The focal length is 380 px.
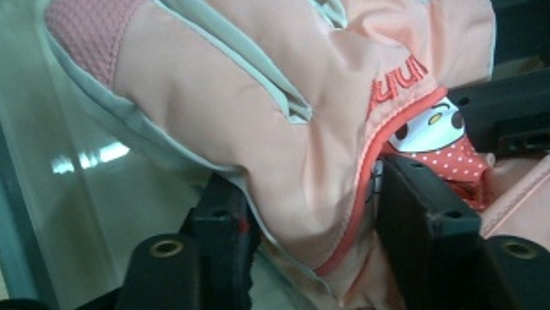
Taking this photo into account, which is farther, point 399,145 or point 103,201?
point 103,201

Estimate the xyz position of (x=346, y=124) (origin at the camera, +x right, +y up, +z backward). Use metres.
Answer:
(0.016, 0.007, -0.087)

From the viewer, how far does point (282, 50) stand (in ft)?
0.278

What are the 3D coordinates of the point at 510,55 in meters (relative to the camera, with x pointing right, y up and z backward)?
(0.080, 0.034, -0.130)

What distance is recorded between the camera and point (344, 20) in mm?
91

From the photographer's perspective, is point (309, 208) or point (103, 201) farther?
point (103, 201)

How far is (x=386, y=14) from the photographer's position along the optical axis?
0.094 m

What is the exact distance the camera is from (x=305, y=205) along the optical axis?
0.281 feet

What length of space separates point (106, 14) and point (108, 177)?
0.099 m

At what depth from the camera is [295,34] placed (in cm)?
8.5

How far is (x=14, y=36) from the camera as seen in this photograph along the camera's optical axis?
16.5cm

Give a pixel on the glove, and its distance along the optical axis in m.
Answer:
(263, 78), 0.085 m

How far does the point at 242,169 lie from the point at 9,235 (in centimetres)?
5.0

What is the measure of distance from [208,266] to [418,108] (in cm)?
6.0

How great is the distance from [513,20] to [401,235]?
0.295 ft

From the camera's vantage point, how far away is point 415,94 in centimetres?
9.2

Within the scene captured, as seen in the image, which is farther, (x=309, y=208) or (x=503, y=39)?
(x=503, y=39)

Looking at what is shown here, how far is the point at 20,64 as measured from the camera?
0.530ft
